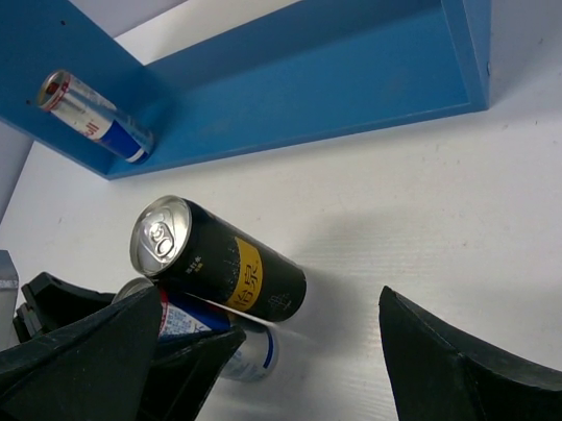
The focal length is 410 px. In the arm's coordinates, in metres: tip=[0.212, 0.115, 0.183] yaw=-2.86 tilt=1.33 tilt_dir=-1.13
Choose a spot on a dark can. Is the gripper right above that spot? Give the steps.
Dark can: pixel (185, 249)
Where the gripper would land: (418, 360)
Error right in the image ≈ -0.087 m
Error up in the image ≈ 0.053 m
Image right, in the arm's axes = (cos(yaw), sin(yaw)) = (cos(-2.86), sin(-2.86)) = (-0.961, -0.278)
Image up, in the arm's axes = (-sin(yaw), cos(yaw)) = (0.278, -0.961)
Move = error right × image right + error up × image up = -0.087 × (-0.961, -0.278) + 0.053 × (0.278, -0.961) = (0.098, -0.027) m
Goal = tip + move = (0.212, 0.115) + (0.098, -0.027) = (0.310, 0.088) m
Length of the move = √(0.098² + (-0.027)²) = 0.102 m
Lined up (within 0.02 m)? 0.102 ≥ 0.02, so no
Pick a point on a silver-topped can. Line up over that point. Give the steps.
Silver-topped can: pixel (187, 315)
Where the gripper would land: (418, 360)
Error right in the image ≈ -0.106 m
Error up in the image ≈ 0.021 m
Image right, in the arm's axes = (cos(yaw), sin(yaw)) = (cos(-2.86), sin(-2.86)) = (-0.961, -0.278)
Image up, in the arm's axes = (-sin(yaw), cos(yaw)) = (0.278, -0.961)
Move = error right × image right + error up × image up = -0.106 × (-0.961, -0.278) + 0.021 × (0.278, -0.961) = (0.108, 0.009) m
Goal = tip + move = (0.212, 0.115) + (0.108, 0.009) = (0.320, 0.124) m
Length of the move = √(0.108² + 0.009²) = 0.108 m
Lined up already (within 0.02 m)? 0.108 ≥ 0.02, so no
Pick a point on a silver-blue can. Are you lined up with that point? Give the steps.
Silver-blue can: pixel (64, 96)
Where the gripper would land: (418, 360)
Error right in the image ≈ -0.317 m
Error up in the image ≈ 0.297 m
Image right, in the arm's axes = (cos(yaw), sin(yaw)) = (cos(-2.86), sin(-2.86)) = (-0.961, -0.278)
Image up, in the arm's axes = (-sin(yaw), cos(yaw)) = (0.278, -0.961)
Move = error right × image right + error up × image up = -0.317 × (-0.961, -0.278) + 0.297 × (0.278, -0.961) = (0.387, -0.197) m
Goal = tip + move = (0.212, 0.115) + (0.387, -0.197) = (0.599, -0.082) m
Length of the move = √(0.387² + (-0.197)²) = 0.434 m
Lined up (within 0.02 m)? 0.434 ≥ 0.02, so no
